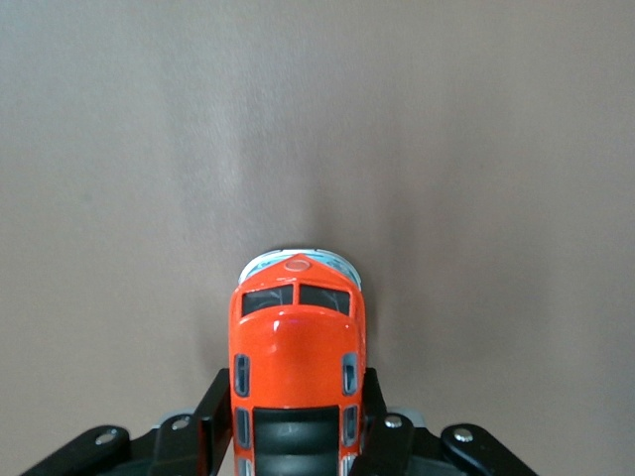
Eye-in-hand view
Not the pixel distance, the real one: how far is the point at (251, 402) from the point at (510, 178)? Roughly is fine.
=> 13 cm
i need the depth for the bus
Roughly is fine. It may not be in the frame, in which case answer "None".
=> 12 cm
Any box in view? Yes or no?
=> No
